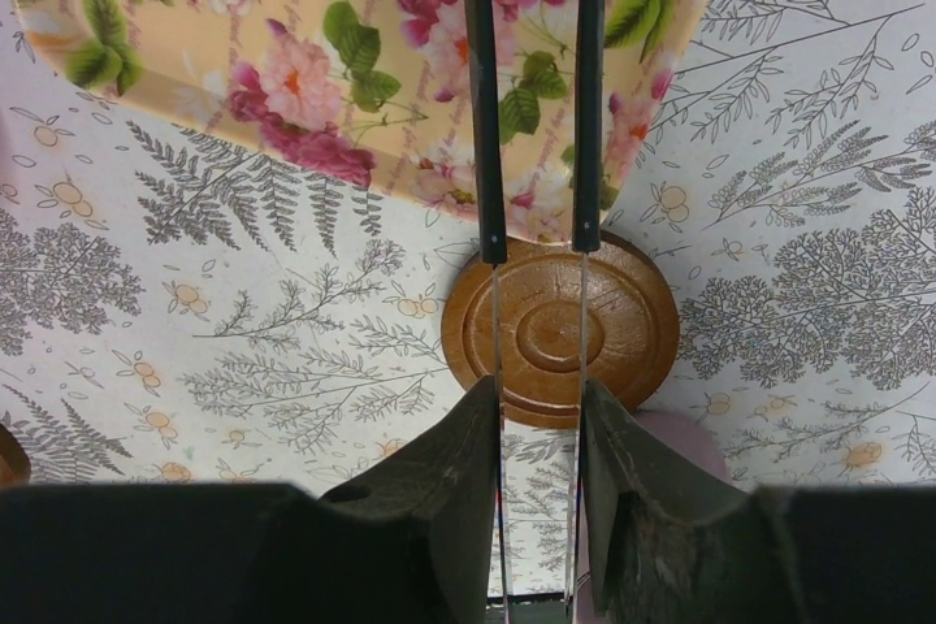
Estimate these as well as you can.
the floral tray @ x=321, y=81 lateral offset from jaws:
Left by 0.08 m
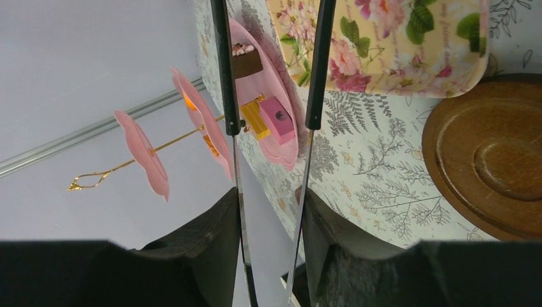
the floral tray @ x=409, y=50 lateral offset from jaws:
Right by 0.09 m
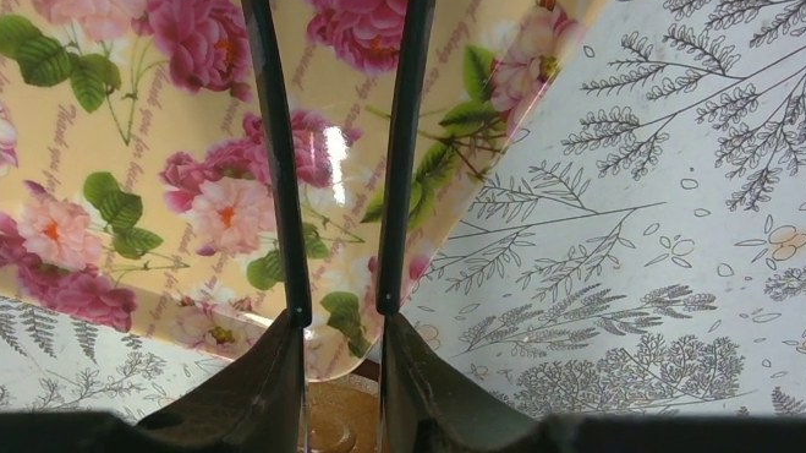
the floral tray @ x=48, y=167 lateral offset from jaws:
Left by 0.10 m
